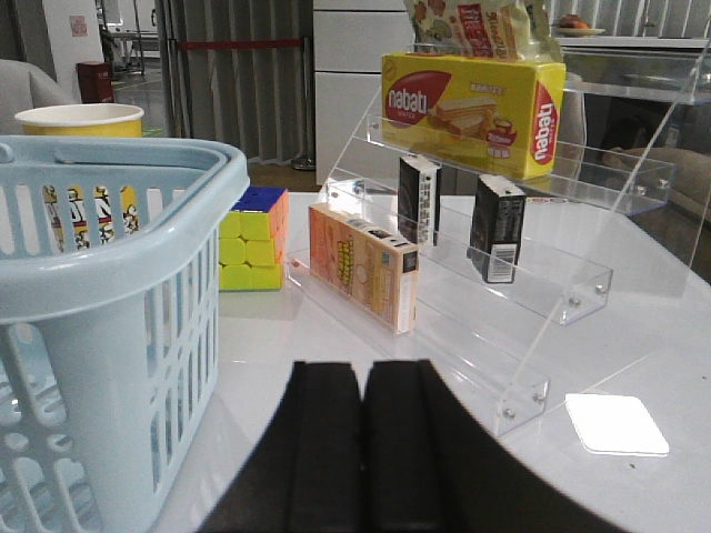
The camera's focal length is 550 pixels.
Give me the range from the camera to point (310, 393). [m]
0.100 m
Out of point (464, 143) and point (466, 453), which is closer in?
Point (466, 453)
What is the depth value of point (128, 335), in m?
0.233 m
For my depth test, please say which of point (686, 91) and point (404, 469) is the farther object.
Point (686, 91)
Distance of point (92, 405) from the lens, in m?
0.239 m
